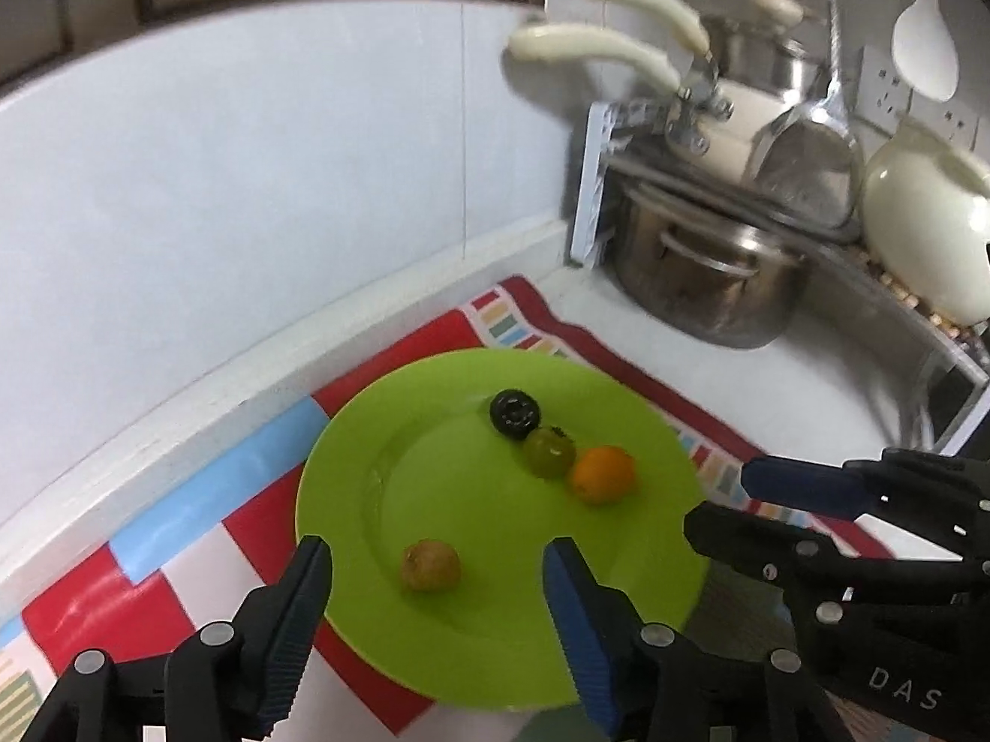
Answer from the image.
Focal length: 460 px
Looking at this photo, what's the depth of the green fruit at 548,449? Reply in plain English. It's roughly 0.244 metres from the lens.
Is the brown fruit at 431,561's width bigger than 0.01 metres? (yes/no) yes
How wide must the gripper open to fit around the green fruit at 548,449? Reply in plain English. It's about 0.030 metres across.
How far from the camera would you say the green plate is? Reply in plain English. It's 0.265 metres away.
